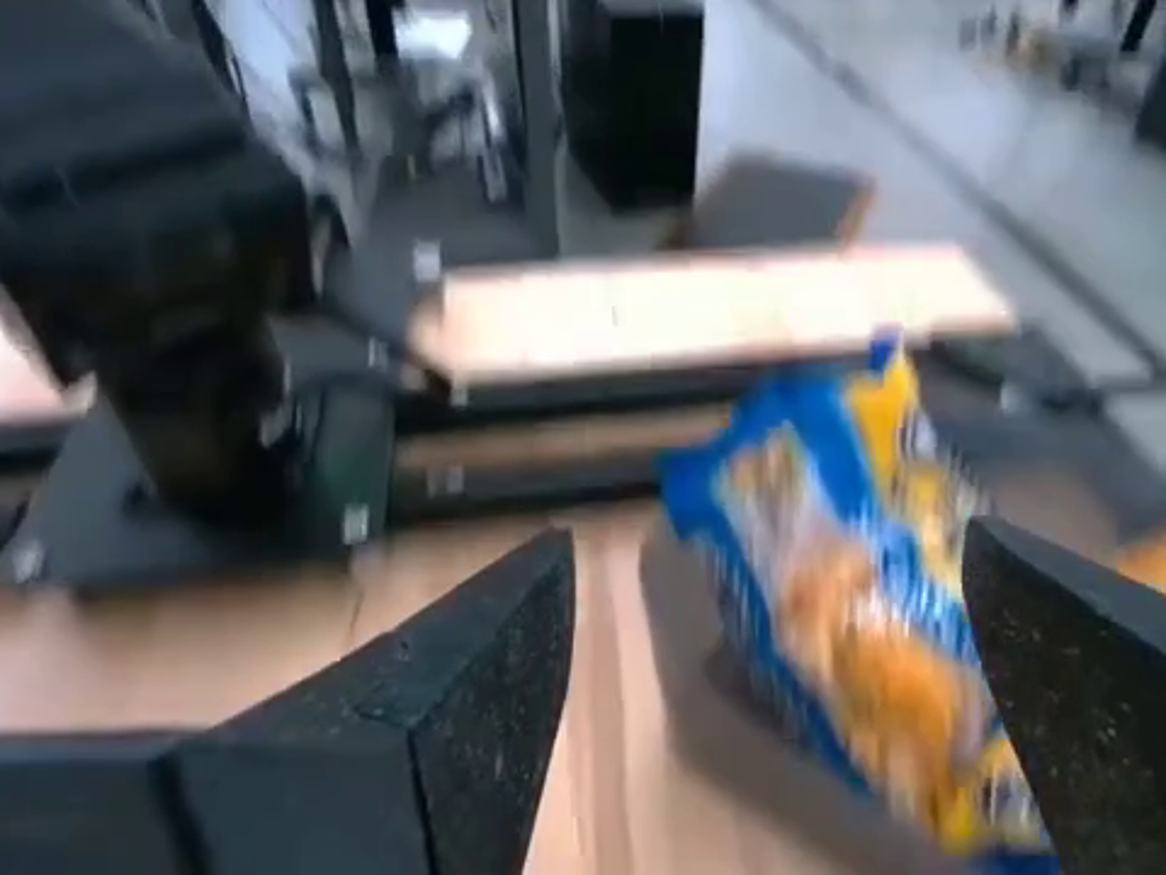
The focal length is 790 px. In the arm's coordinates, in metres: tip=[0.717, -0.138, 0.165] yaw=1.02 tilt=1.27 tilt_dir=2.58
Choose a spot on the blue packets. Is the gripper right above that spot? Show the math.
Blue packets: at (848, 596)
Spot straight below the gripper: below the picture
Offset right in the picture: about 0.041 m
Offset up in the picture: about 0.080 m
Picture right, in the arm's axes = (cos(yaw), sin(yaw)) = (cos(1.02), sin(1.02)) = (0.523, 0.852)
Picture up, in the arm's axes = (-sin(yaw), cos(yaw)) = (-0.852, 0.523)
Move = offset right * picture right + offset up * picture up = 0.041 * (0.523, 0.852) + 0.080 * (-0.852, 0.523) = (-0.047, 0.077) m
Target = tip + move = (0.717, -0.138) + (-0.047, 0.077) = (0.670, -0.061) m
Length of the move = sqrt((-0.047)^2 + 0.077^2) = 0.090 m
Lined up (within 0.02 m)? 0.090 >= 0.02, so no
